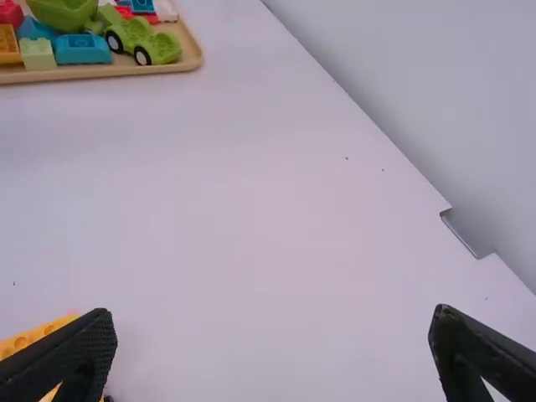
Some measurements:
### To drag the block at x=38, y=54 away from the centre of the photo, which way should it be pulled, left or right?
left

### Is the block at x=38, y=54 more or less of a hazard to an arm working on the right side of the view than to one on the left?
less

